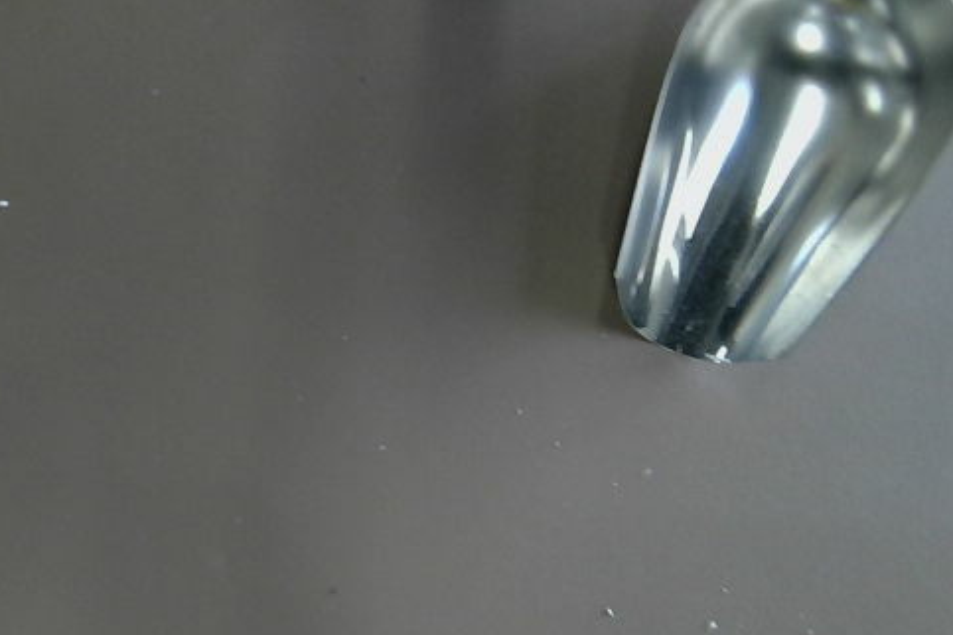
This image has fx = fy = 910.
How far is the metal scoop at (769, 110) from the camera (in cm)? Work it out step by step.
Actual size ≈ 9.7 cm
Endpoints: (671, 61), (918, 184)
Size in pixels = √((918 - 671)² + (184 - 61)²) = 276 px
Depth = focal length · actual size / size in pixels = 910 · 9.7 / 276 = 32.0 cm
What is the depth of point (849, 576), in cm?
34.8
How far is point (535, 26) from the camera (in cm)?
34.3
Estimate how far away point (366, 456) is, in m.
0.35
